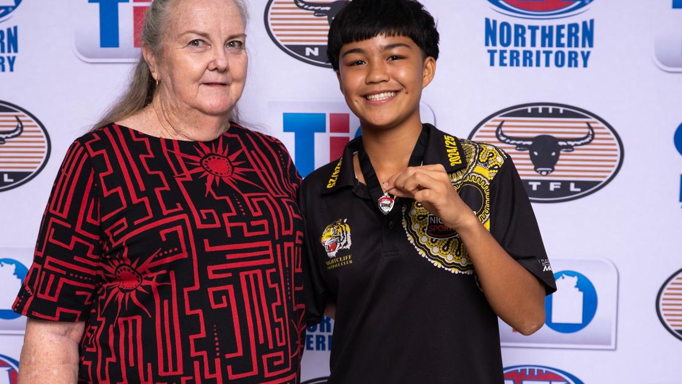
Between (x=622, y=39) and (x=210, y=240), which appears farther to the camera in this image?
(x=622, y=39)

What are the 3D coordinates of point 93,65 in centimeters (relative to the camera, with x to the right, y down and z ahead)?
(-69, -35, 150)

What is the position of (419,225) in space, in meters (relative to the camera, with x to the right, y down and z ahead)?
(0.14, 0.06, 0.98)

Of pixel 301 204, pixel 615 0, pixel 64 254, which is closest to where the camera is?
pixel 64 254

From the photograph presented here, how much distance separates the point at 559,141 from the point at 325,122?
0.63 meters

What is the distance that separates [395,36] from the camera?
1.00 metres

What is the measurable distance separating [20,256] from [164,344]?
91 centimetres

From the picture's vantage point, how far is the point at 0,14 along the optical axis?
1.51 meters

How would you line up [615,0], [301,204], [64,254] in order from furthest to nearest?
1. [615,0]
2. [301,204]
3. [64,254]

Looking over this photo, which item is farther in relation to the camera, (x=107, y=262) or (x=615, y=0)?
(x=615, y=0)

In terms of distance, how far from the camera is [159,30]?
0.98 metres

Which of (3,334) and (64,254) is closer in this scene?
(64,254)

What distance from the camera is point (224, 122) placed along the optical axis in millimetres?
1084

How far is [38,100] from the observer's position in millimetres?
1520

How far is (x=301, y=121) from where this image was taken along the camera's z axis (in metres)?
1.51

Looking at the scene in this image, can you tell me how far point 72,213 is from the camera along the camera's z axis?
89 cm

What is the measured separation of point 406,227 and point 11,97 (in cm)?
124

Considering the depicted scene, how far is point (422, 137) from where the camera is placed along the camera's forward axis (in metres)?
1.04

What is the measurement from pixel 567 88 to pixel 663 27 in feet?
0.95

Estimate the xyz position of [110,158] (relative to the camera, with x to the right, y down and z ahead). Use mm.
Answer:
(-395, -57, 924)

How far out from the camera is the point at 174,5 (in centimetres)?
97

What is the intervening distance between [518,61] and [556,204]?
396 mm

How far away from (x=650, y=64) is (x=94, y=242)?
4.62 ft
